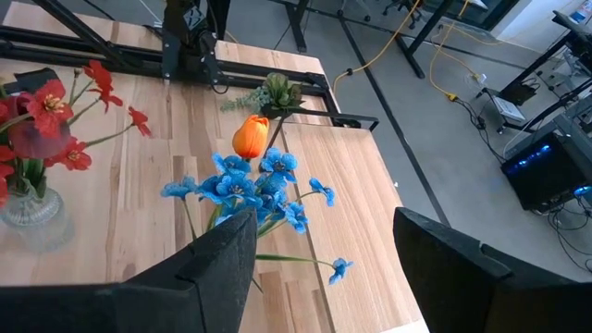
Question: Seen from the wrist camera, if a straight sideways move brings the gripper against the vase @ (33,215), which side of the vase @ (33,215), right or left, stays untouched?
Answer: left

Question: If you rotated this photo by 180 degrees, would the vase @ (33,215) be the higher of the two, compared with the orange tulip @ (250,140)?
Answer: yes

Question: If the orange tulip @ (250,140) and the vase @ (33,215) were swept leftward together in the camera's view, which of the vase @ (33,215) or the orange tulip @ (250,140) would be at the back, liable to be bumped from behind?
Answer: the orange tulip

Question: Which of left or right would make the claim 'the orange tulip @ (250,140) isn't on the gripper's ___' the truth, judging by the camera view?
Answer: right

